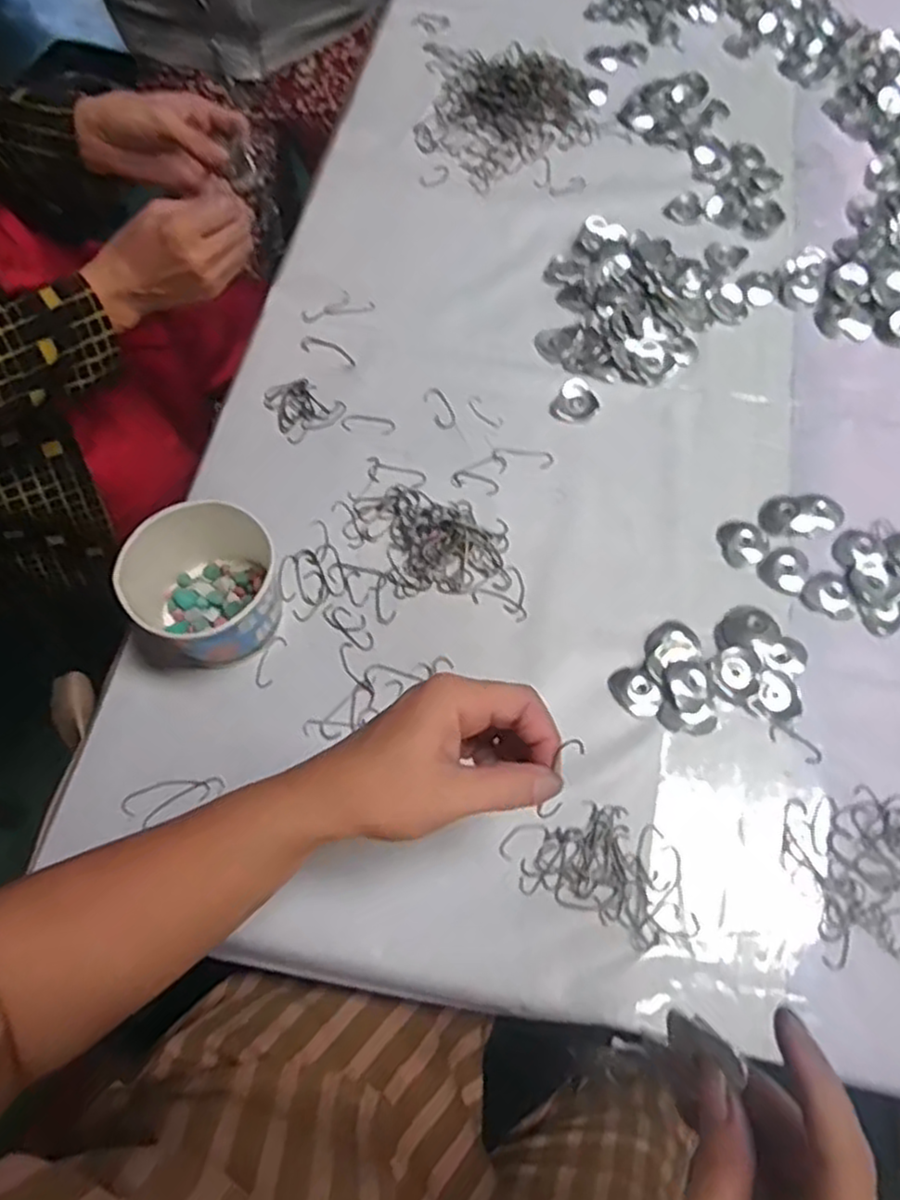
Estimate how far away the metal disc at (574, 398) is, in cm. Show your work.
Edges: (584, 380), (557, 420)
Actual span ≈ 3.9 cm
Span in the image = √((584 − 557)² + (420 − 380)²) = 48 px
Focal length ≈ 730 px
Depth = focal length × actual span ÷ span in the image = 730 × 3.9 ÷ 48 = 59.3 cm
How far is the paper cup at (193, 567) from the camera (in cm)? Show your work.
Edges: (113, 584), (278, 584)
Actual span ≈ 10.9 cm
Span in the image = 278 − 113 = 165 px
Depth = focal length × actual span ÷ span in the image = 730 × 10.9 ÷ 165 = 48.2 cm
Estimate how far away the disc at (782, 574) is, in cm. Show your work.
Edges: (757, 571), (808, 571)
Actual span ≈ 3.8 cm
Span in the image = 808 − 757 = 51 px
Depth = focal length × actual span ÷ span in the image = 730 × 3.8 ÷ 51 = 54.4 cm
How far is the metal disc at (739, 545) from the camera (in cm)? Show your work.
Edges: (717, 543), (769, 543)
Actual span ≈ 3.9 cm
Span in the image = 769 − 717 = 52 px
Depth = focal length × actual span ÷ span in the image = 730 × 3.9 ÷ 52 = 54.8 cm
